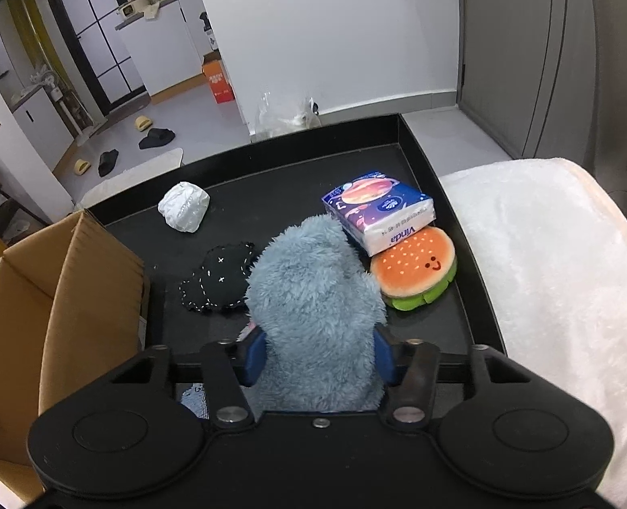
Question: Estimate the camera's range to the spot at 550,268. Roughly is fine.
Answer: 16 centimeters

Question: Is the spot at 153,186 located more distant from the camera compared to the spot at 369,242?
Answer: yes

Question: The spot at 469,221 farther than the spot at 74,343 by? Roughly is fine.
Answer: 8 centimeters

Question: From the viewpoint of this shot, is the spot at 461,187 under 40 centimeters away?
Answer: yes

Question: What is the depth value of the spot at 223,270? Roughly is fine.
Answer: 21 centimeters

